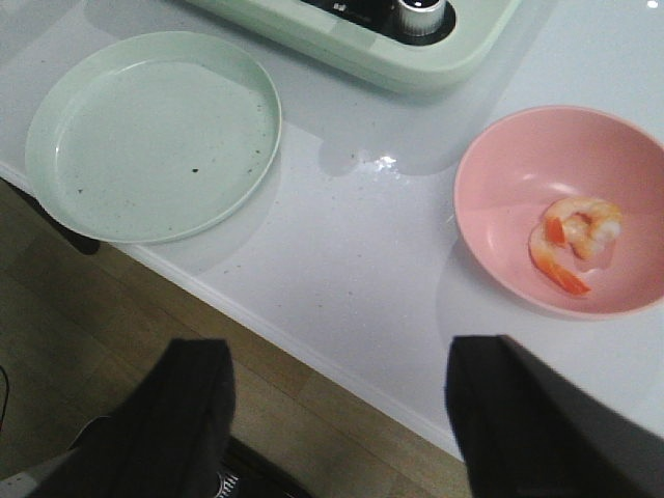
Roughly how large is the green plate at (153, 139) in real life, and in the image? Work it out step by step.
Real size ≈ 18.2 cm
Opposite edges: (28, 137), (278, 137)
Size in pixels = 278 - 28 = 250 px
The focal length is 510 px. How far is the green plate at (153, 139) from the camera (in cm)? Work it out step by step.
Distance = focal length * real size / size in pixels = 510 * 18.2 / 250 = 37.1 cm
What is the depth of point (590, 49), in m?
0.410
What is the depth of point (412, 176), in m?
0.370
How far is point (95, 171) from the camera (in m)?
0.378
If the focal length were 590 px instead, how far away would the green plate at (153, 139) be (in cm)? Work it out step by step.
Distance = focal length * real size / size in pixels = 590 * 18.2 / 250 = 43.0 cm
